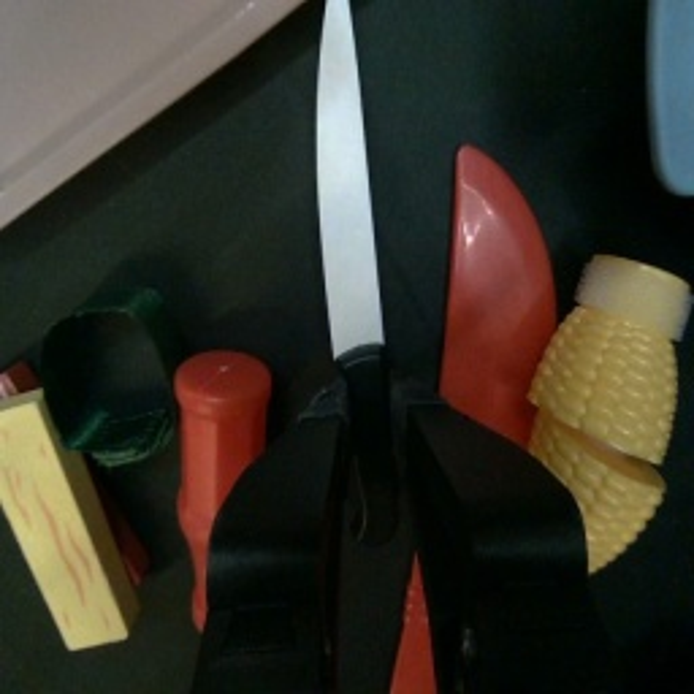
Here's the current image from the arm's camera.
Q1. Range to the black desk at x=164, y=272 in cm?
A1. 13.6 centimetres.

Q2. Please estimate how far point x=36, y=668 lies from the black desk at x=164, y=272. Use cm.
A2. 14.0 centimetres.

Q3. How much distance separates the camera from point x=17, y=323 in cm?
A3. 14.1 centimetres.

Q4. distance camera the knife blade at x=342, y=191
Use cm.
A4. 12.5 centimetres.

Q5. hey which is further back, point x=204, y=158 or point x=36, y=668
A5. Point x=36, y=668.

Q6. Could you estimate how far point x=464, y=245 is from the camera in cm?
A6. 12.8 centimetres.

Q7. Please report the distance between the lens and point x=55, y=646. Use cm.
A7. 17.0 centimetres.

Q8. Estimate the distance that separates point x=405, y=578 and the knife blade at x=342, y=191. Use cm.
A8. 10.8 centimetres.

